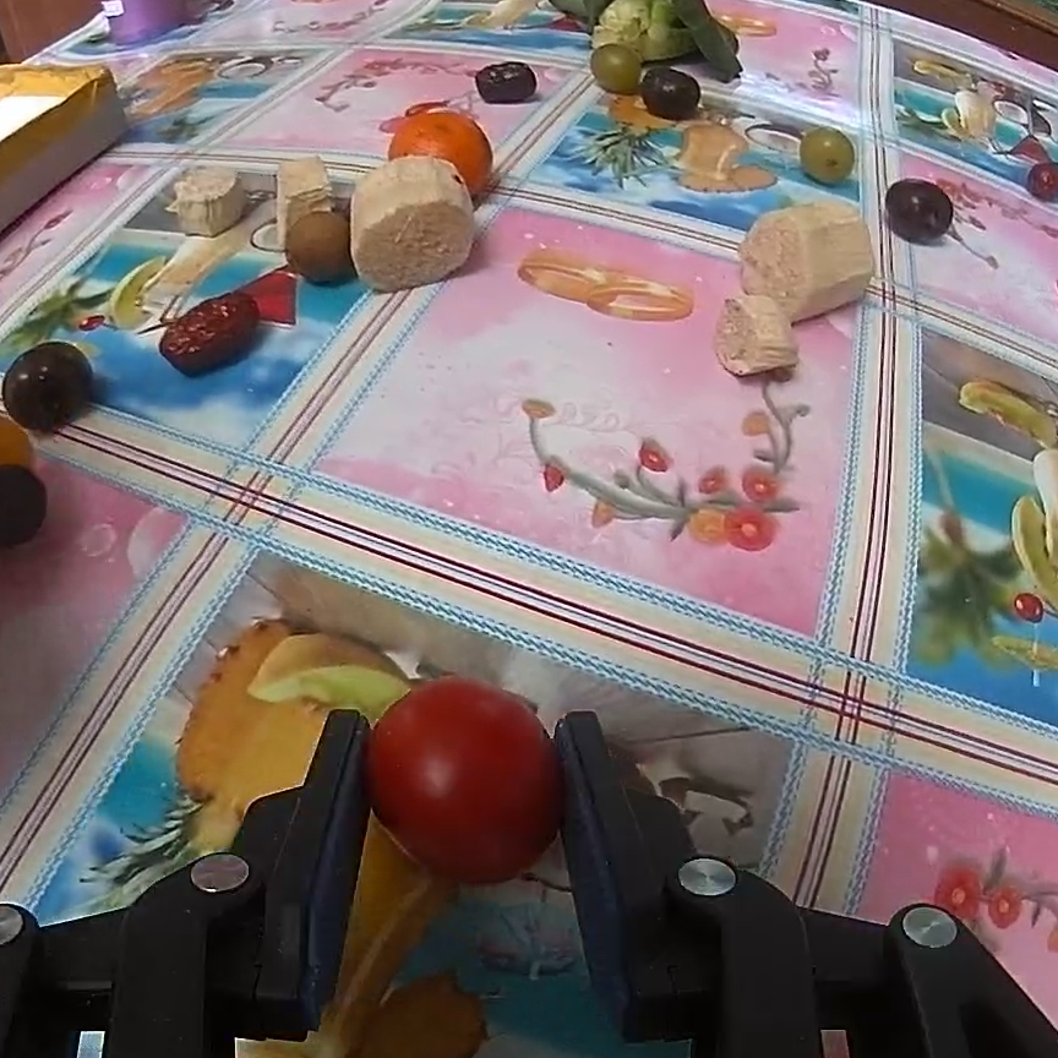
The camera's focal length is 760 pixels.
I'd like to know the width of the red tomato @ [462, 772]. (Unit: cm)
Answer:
About 2.7 centimeters.
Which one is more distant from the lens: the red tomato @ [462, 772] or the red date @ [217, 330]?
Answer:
The red date.
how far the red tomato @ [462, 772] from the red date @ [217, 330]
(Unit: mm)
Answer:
About 148 millimeters.
